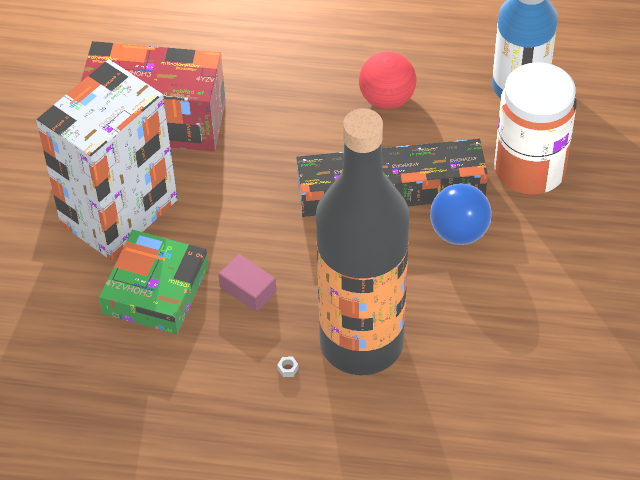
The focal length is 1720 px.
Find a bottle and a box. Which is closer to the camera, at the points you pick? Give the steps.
Bottle: at (362, 255), depth ≈ 137.6 cm
Box: at (154, 281), depth ≈ 155.2 cm
Depths: 137.6 < 155.2
Closer: bottle
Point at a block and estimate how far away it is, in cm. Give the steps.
Pixel: (247, 282)
Edge pixels: (225, 267), (269, 297)
Size in pixels = sqrt((269 - 225)^2 + (297 - 267)^2) = 53 px
Physical size ≈ 4.9 cm
Distance = focal length * physical size / size in pixels = 1720 * 4.9 / 53 = 159.0 cm
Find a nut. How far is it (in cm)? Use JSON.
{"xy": [289, 371], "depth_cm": 151.7}
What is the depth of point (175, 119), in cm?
164.4
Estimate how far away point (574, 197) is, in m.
1.637
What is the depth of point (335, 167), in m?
1.614
